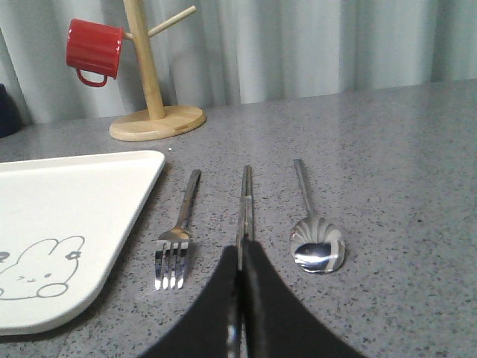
* **the spoon ahead of fingertips along the gripper's pointing direction (mm):** 117
* **hand lateral shift for the plate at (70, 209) (mm):** left: 163
* **remaining stroke from the fingertips to the plate (mm):** 219
* **the spoon offset from gripper (L/R) (mm):** right: 52
